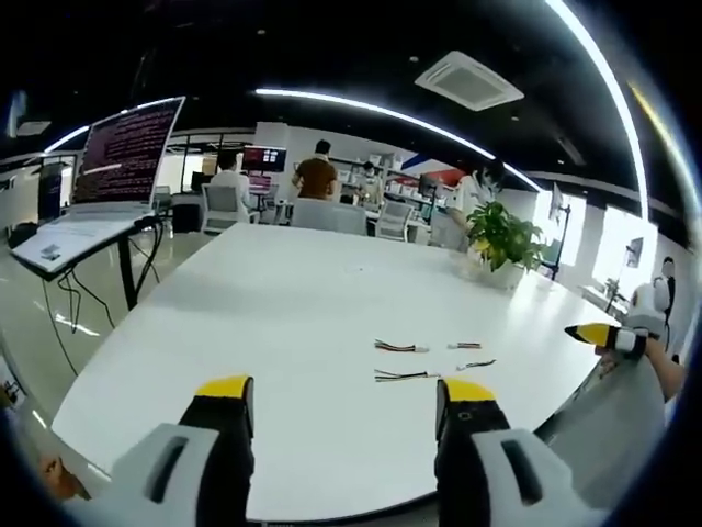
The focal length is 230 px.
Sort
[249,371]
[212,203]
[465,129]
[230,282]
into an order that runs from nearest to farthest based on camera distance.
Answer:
[249,371], [230,282], [212,203], [465,129]

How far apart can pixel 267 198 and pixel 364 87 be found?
250.7 cm

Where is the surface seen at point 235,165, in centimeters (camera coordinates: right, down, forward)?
(-118.2, -113.0, 203.6)

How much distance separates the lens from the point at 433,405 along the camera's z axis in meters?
0.242

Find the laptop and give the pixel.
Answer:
[99, 186]

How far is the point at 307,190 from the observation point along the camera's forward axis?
2.539 m

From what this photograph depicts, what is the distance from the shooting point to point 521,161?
12.560ft

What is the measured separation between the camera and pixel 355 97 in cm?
333.4

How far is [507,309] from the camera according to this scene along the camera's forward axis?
58.9 centimetres

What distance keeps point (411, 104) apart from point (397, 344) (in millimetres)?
4404

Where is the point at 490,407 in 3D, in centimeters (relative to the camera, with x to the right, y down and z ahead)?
(6.0, 5.7, 7.2)

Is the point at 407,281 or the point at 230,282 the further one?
the point at 407,281

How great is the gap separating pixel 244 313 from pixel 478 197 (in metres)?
1.777

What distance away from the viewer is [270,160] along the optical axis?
3.054 metres

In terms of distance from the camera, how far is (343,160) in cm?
542.3

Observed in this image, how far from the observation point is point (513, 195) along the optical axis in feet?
16.197

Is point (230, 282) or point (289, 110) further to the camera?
point (289, 110)

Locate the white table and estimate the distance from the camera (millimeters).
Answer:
(295,317), 389 millimeters

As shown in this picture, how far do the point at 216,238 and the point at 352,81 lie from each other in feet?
12.077
